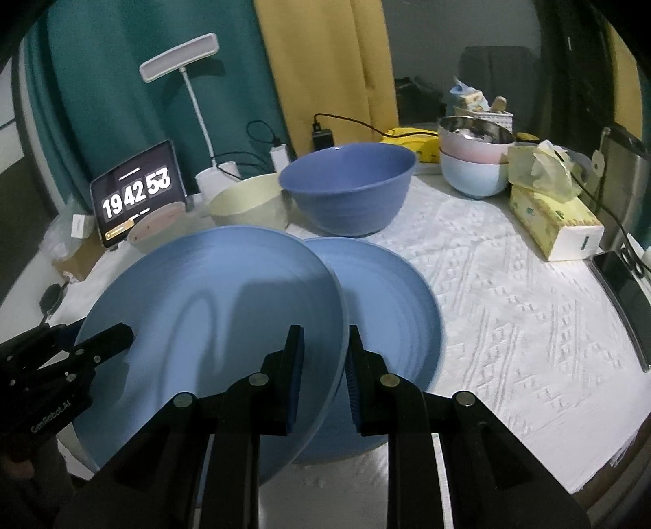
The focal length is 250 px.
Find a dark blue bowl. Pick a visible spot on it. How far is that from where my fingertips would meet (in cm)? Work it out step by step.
Where the fingertips would meet: at (323, 334), depth: about 12.9 cm
Dark blue bowl: at (351, 190), depth: about 21.4 cm
Ahead = object depth - fingertip depth = 21.4 - 12.9 = 8.5 cm
Right of the fingertips: about 2.5 cm
Down from the fingertips: about -10.4 cm
Straight-line distance = sqrt(ahead^2 + right^2 + down^2) = sqrt(8.5^2 + 2.5^2 + (-10.4)^2) = 13.7 cm
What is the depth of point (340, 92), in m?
0.386
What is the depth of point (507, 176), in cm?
25.3
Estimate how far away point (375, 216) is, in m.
0.251
